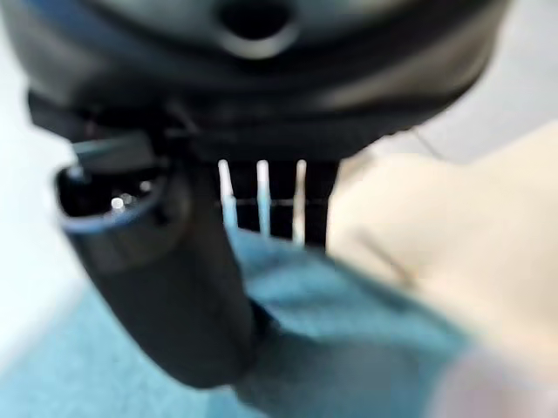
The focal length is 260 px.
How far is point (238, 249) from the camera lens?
0.118 meters

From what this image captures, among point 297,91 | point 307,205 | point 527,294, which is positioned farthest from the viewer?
point 527,294

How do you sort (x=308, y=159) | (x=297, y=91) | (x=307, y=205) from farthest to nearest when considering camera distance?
(x=307, y=205) > (x=308, y=159) > (x=297, y=91)

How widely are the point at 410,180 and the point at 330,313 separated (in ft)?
0.969

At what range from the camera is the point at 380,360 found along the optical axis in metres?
0.114

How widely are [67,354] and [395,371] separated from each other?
0.545ft

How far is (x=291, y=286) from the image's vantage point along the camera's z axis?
0.393 feet

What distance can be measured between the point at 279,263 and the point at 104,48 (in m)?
0.096

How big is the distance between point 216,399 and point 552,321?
297 mm

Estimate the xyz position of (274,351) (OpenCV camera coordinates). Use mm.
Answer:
(-1, 54, 106)

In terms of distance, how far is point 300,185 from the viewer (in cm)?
11.3

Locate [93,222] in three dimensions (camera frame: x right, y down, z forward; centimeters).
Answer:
(-3.7, 0.1, 5.4)

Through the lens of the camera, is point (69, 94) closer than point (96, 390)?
Yes

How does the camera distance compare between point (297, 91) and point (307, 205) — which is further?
point (307, 205)

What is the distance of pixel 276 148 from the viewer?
0.065 meters

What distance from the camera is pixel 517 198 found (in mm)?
302

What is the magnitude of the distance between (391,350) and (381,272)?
18.3cm

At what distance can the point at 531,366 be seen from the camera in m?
0.217

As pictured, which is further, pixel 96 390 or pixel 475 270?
pixel 475 270

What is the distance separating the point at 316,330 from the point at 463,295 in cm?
22.1

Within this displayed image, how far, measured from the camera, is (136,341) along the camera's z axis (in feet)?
0.247

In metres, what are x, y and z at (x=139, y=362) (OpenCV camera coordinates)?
(-0.067, 0.070, 0.128)

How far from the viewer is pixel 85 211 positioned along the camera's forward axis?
61 millimetres
